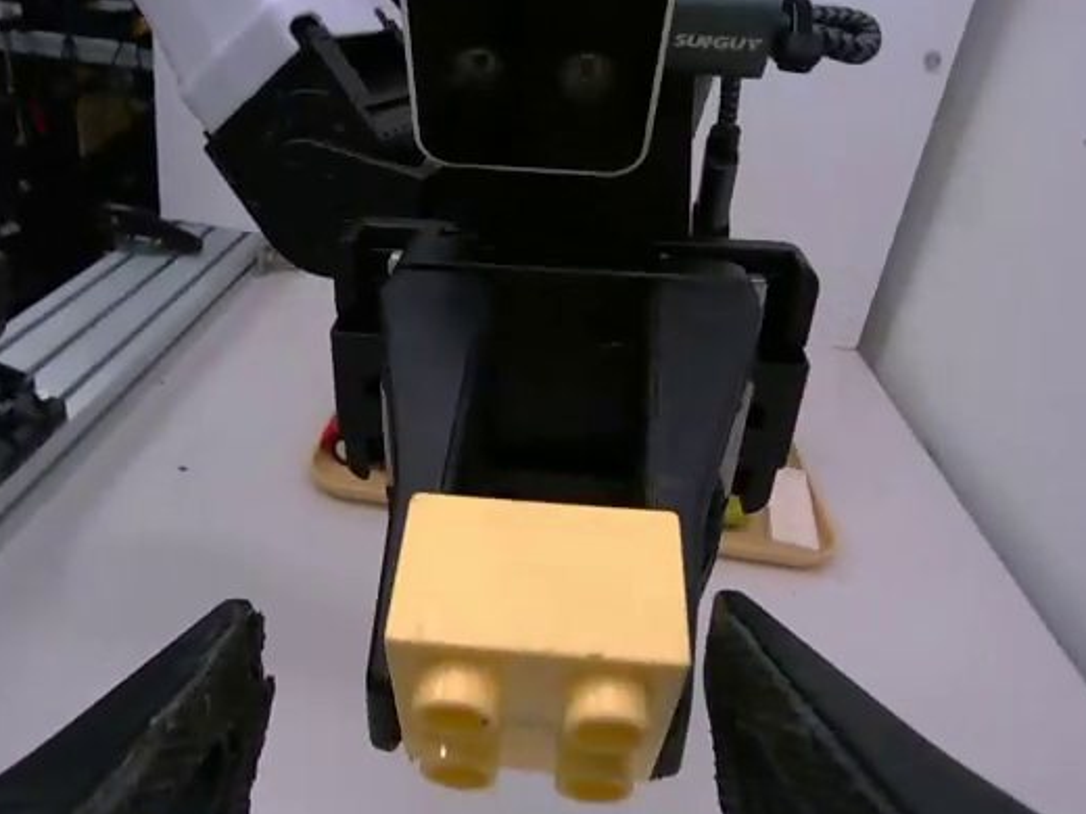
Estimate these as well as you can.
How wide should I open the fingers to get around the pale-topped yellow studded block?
About 32 mm across.
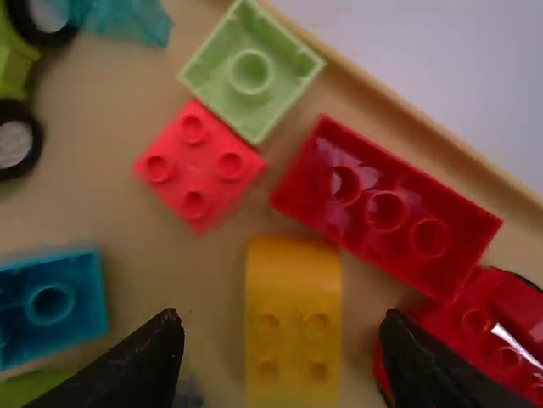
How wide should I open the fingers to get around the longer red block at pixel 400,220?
About 32 mm across.
